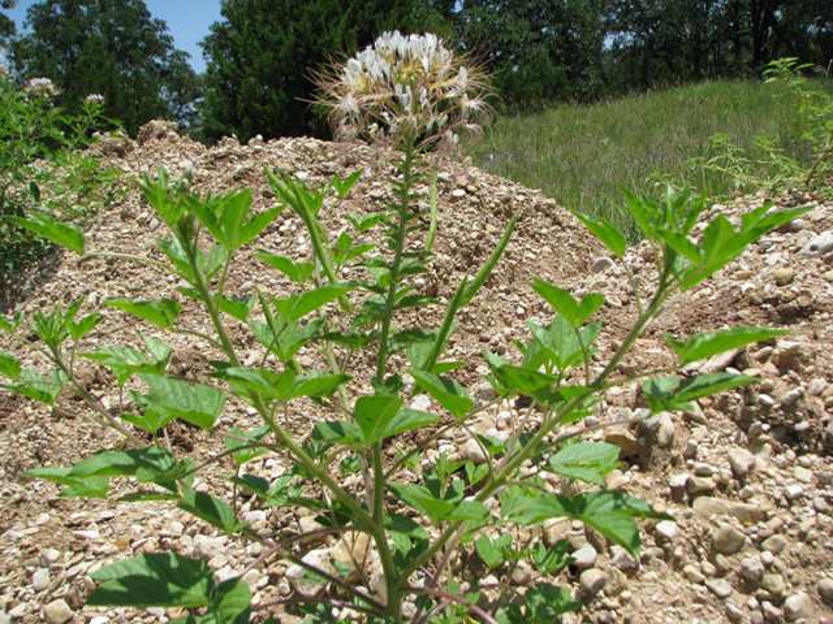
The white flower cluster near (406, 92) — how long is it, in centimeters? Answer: 12.3 cm
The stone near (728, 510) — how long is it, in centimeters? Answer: 5.8 cm
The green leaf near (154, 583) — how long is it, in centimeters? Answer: 6.9 cm
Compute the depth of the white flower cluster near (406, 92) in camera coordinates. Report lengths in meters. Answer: 0.503 m
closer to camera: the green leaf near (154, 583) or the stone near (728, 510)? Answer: the green leaf
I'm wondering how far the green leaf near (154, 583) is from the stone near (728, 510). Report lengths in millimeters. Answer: 444 mm
